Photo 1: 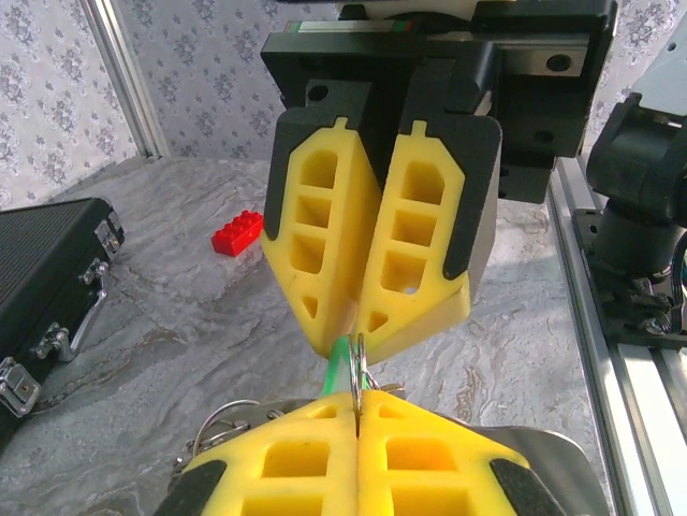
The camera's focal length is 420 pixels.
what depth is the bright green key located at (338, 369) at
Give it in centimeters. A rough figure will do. 11 cm.
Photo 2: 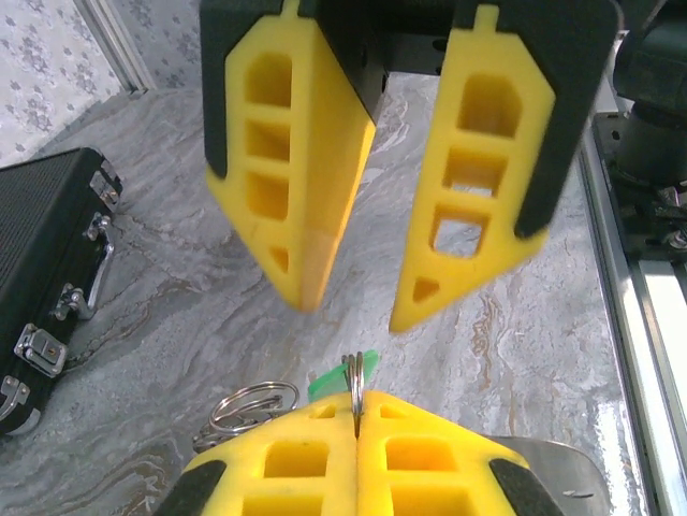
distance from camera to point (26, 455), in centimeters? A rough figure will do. 30 cm.
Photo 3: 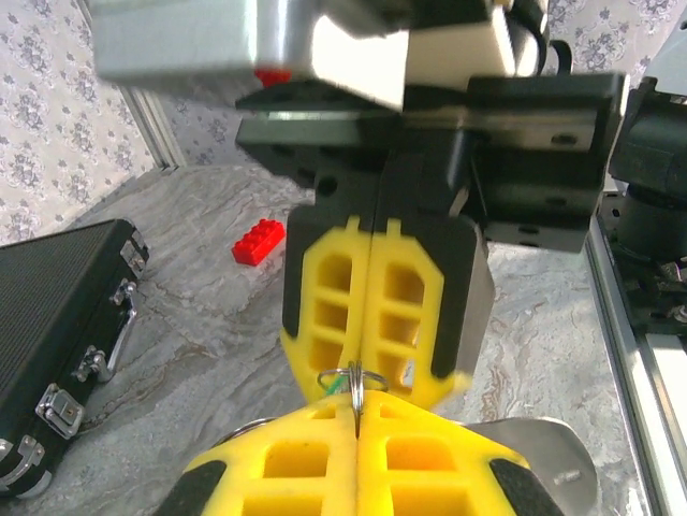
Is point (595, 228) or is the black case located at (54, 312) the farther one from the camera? Point (595, 228).
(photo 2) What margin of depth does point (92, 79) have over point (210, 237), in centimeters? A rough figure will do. 30 cm.
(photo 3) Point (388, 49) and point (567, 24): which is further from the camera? Point (567, 24).
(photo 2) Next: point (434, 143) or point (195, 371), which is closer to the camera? Point (434, 143).
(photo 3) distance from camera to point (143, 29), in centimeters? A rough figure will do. 6 cm.
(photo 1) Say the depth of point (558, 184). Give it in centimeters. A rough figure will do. 54 cm.
